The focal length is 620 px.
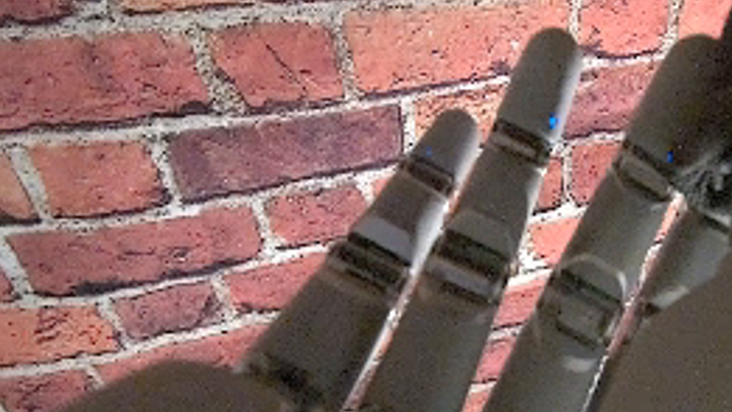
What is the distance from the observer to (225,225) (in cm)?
60.8

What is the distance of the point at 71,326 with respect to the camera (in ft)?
2.160

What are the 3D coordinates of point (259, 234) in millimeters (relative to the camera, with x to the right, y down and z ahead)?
(-87, 27, 615)

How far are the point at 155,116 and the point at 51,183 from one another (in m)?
0.100

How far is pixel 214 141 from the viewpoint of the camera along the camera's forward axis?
564 millimetres

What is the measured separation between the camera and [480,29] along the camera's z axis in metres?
0.520

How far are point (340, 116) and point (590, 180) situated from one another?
245 mm

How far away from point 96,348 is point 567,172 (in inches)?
18.68

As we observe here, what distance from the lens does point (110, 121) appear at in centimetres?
55.6

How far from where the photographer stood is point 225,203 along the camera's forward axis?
59.6 cm

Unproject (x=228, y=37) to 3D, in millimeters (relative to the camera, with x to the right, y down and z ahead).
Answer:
(-88, -107, 522)

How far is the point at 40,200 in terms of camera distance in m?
0.591

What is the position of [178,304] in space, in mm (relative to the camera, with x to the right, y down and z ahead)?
(-164, 90, 650)

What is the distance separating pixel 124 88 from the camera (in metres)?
0.543

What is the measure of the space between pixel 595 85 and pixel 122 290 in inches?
18.04

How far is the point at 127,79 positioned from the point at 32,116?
7.3 cm

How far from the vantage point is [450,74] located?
540mm
